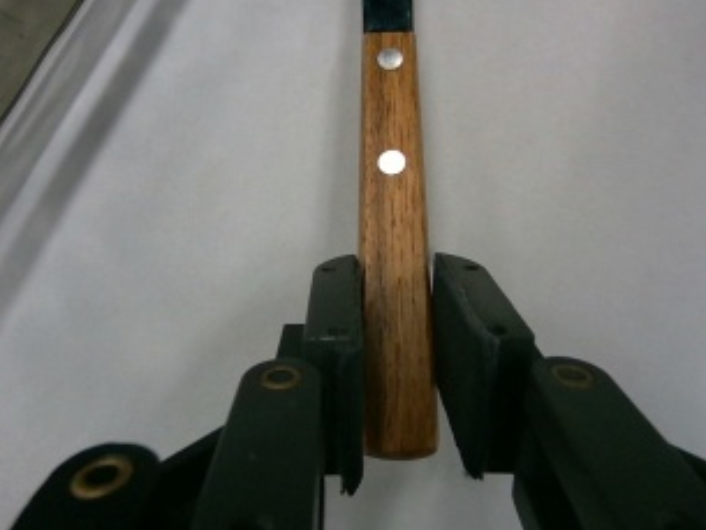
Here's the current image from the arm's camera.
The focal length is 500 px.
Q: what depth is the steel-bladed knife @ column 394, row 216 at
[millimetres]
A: 93 millimetres
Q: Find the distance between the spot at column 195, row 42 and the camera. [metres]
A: 0.136 metres
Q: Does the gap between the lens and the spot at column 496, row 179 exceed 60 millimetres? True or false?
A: true
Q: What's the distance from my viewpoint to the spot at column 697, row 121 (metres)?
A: 0.134 metres
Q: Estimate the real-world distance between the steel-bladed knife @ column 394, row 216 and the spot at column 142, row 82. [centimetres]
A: 8.5 centimetres
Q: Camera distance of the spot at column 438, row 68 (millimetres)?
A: 136 millimetres
